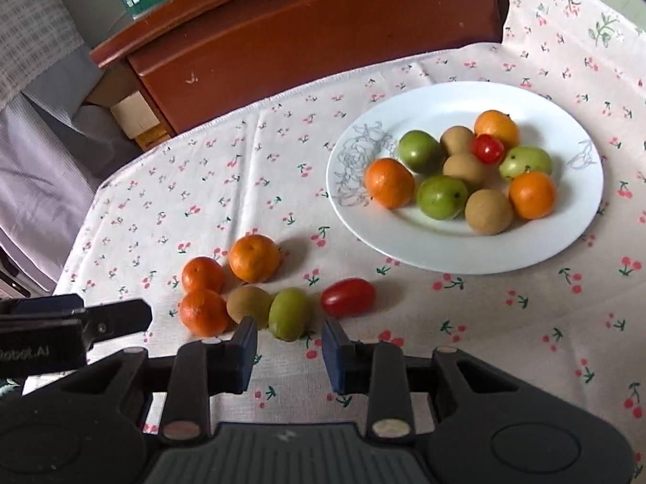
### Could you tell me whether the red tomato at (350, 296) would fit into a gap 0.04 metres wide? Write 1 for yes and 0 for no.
1

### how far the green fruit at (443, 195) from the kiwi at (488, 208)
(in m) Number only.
0.027

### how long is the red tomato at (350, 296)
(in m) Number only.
0.030

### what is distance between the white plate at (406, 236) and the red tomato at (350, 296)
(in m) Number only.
0.051

